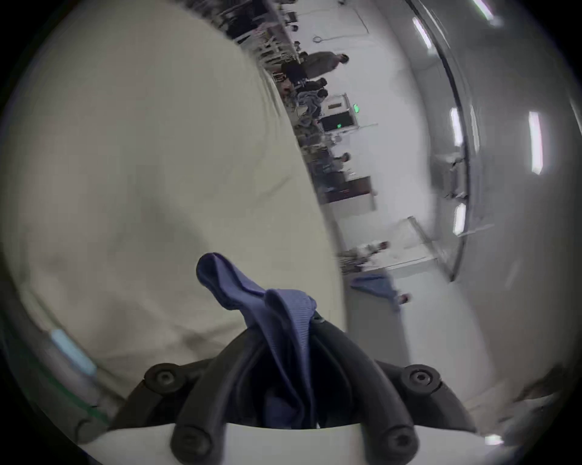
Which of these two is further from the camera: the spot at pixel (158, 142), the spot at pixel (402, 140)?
the spot at pixel (402, 140)
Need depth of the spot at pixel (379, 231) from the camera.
~7.70 meters
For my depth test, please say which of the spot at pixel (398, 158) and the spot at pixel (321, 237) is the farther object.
the spot at pixel (398, 158)
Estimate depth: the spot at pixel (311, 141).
~3.69 meters
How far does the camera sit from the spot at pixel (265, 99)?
~0.74 meters
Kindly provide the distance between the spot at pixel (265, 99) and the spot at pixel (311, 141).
~3.34 meters
